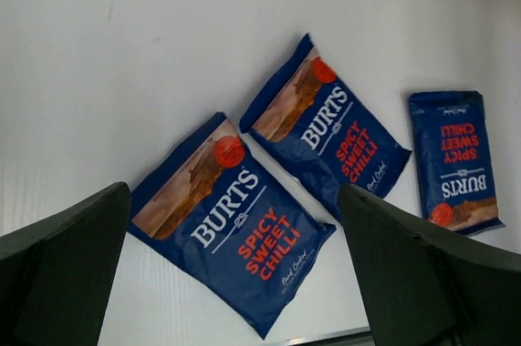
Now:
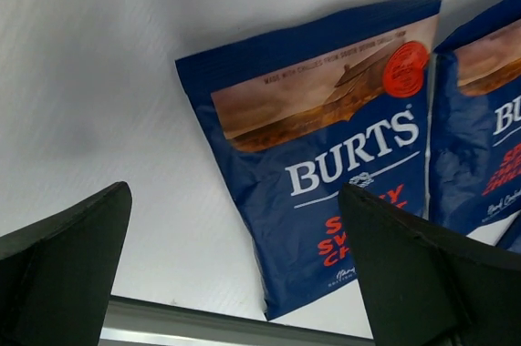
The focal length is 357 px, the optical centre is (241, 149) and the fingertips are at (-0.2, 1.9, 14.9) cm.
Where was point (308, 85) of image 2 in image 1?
[176, 189]
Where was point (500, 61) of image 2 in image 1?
[281, 116]
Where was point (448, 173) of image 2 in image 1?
[314, 183]
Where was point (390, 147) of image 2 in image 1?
[246, 192]
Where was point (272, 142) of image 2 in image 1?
[174, 226]
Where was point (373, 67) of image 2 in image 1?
[206, 162]
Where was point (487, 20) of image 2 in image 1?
[260, 103]
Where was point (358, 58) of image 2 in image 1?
[193, 163]
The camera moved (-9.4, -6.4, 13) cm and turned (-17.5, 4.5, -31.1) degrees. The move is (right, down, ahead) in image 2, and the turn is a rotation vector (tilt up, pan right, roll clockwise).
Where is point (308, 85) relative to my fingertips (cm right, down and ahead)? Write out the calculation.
Match in image 1: (176, 189)
Lens distortion: small
Without the rotation = (176, 189) rotated by (17.5, -4.5, 31.1) degrees = (163, 35)
Shift in x = 163 − 308 = -145 px
Pixels from centre = 163 − 241 = -78 px
Depth = (focal length × move right − pixels from centre × move ahead) ÷ shift = (357 × (-9.4) − (-78) × 13) ÷ (-145) = (-3355.8 − (-1014)) ÷ (-145) = -2341.8 ÷ (-145) = 16.2 cm
Right of the camera = (x − centre x) × depth ÷ focal length = (308 − 241) × 16.2 ÷ 357 = 3.0 cm
Down from the camera = (y − centre y) × depth ÷ focal length = (85 − 149) × 16.2 ÷ 357 = -2.9 cm
Offset = (right, down, depth) − fingertips = (3.0, -2.9, 16.2) − (-0.2, 1.9, 14.9) = (3.2, -4.8, 1.3) cm
Would closing now pinch that exact spot? no
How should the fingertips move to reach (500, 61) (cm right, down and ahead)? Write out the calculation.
Match in image 1: (281, 116)
Lens distortion: small
Without the rotation = (281, 116) rotated by (17.5, -4.5, 31.1) degrees = (298, 26)
Shift in x = 298 − 500 = -202 px
Pixels from centre = 298 − 241 = 57 px
Depth = (focal length × move right − pixels from centre × move ahead) ÷ shift = (357 × (-9.4) − 57 × 13) ÷ (-202) = (-3355.8 − 741) ÷ (-202) = -4096.8 ÷ (-202) = 20.3 cm
Right of the camera ≈ 15.0 cm
Down from the camera ≈ -5.1 cm
Offset = (right, down, depth) − fingertips = (15.0, -5.1, 20.3) − (-0.2, 1.9, 14.9) = (15.2, -7.0, 5.4) cm
Would closing now pinch that exact spot? no
